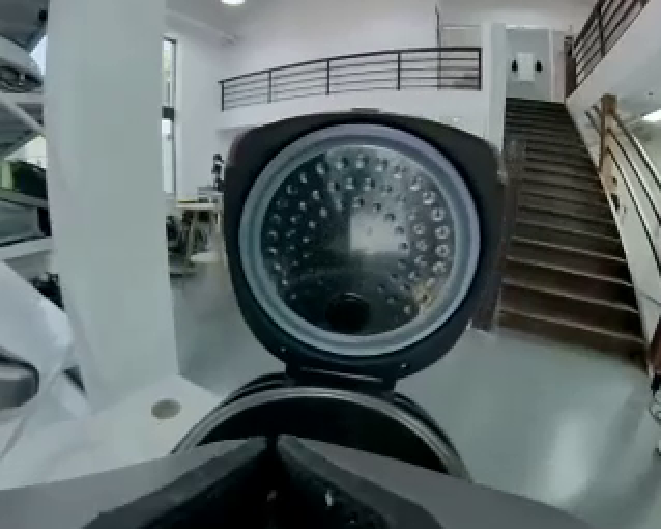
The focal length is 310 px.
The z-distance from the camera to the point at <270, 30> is 564 cm.
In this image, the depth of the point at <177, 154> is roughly 603 cm.
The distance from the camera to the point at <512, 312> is 219 cm.
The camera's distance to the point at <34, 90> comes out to 58 cm.
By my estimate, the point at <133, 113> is 64 cm from the camera.
